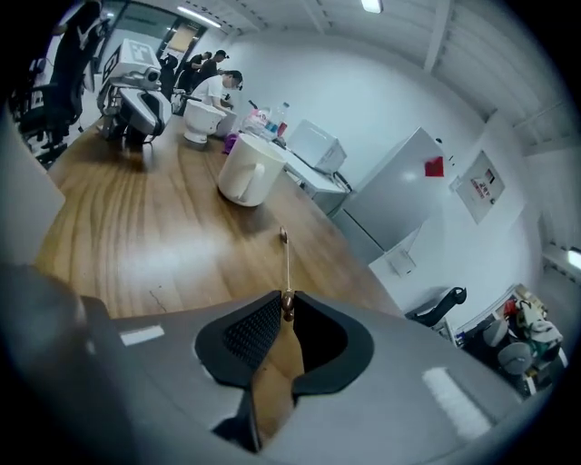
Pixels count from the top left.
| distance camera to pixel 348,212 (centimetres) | 93 |
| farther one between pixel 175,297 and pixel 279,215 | pixel 279,215 |
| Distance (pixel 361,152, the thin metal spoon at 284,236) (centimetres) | 146 |
